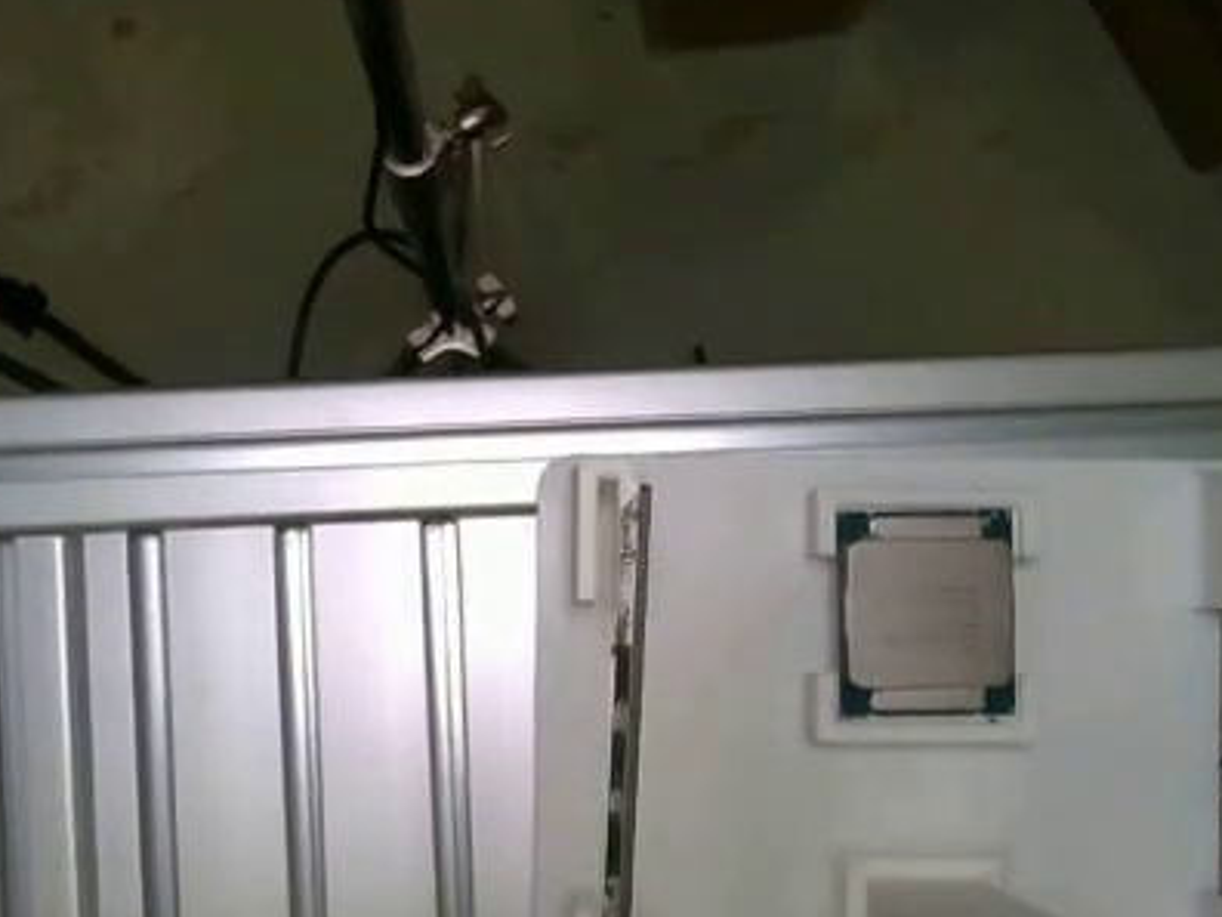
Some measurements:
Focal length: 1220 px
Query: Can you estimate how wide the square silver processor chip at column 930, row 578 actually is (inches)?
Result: 1.7 in
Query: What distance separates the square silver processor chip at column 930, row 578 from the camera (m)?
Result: 0.306 m
